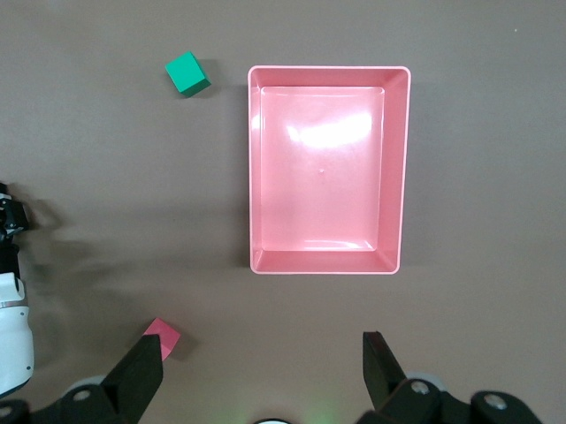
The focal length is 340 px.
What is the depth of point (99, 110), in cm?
60.7
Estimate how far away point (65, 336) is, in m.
0.69
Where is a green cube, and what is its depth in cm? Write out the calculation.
Pixel: (189, 79)
Endpoints: (174, 82), (201, 67)
Apparent size = √((201 - 174)² + (82 - 67)²) = 31 px
True size ≈ 5.0 cm
Depth = focal length × true size / apparent size = 340 × 5.0 / 31 = 54.8 cm
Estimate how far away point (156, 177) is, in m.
0.63
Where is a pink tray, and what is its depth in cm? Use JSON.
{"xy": [329, 124], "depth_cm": 60.8}
